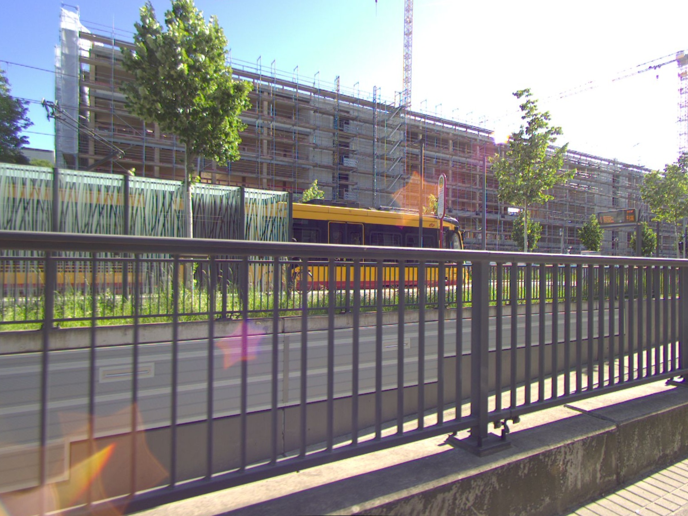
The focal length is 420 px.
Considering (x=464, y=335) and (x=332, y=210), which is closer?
(x=464, y=335)

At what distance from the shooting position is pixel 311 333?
312 inches

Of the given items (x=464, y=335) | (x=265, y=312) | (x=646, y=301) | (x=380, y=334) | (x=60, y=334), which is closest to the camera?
(x=646, y=301)

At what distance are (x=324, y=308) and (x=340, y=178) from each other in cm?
4163

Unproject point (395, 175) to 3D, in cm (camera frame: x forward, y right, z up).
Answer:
(5153, 629, 967)

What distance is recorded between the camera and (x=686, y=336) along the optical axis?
11.5 feet

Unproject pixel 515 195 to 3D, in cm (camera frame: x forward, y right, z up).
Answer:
(1309, 534, 186)

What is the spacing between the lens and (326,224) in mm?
15331

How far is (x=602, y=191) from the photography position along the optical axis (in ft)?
252

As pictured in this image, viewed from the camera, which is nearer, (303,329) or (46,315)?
(46,315)

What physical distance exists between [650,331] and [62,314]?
7137mm

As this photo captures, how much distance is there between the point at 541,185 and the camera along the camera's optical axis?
1350 cm

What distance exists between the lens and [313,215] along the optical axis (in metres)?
15.1

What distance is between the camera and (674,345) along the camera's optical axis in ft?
11.3

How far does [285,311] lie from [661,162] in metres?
18.3

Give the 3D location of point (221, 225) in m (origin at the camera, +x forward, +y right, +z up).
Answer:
(9.84, -2.84, 0.72)

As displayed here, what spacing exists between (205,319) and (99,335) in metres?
1.52

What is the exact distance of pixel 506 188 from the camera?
13.1 m

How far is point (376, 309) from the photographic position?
8805 mm

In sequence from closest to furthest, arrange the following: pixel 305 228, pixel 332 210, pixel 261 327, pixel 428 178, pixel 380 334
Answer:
pixel 261 327 < pixel 380 334 < pixel 332 210 < pixel 305 228 < pixel 428 178

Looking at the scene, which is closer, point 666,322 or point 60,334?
point 666,322

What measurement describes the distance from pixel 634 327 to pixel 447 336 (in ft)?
21.5

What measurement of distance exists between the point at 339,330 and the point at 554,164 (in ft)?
29.8
